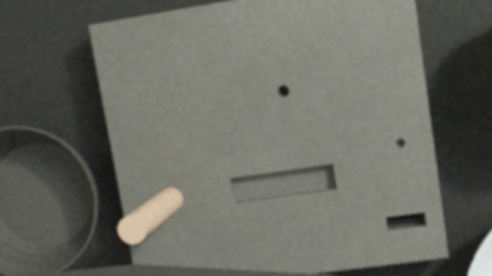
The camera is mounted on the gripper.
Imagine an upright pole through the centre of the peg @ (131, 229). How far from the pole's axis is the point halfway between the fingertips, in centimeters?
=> About 8.7 cm.
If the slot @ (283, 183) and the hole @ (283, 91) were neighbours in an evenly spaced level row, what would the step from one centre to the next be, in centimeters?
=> About 4.2 cm.
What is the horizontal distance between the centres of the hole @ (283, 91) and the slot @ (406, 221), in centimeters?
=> About 8.0 cm.
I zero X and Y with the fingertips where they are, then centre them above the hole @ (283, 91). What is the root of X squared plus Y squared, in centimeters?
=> About 2.2 cm.
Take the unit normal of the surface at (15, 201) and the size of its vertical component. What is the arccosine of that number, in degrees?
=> About 0°.
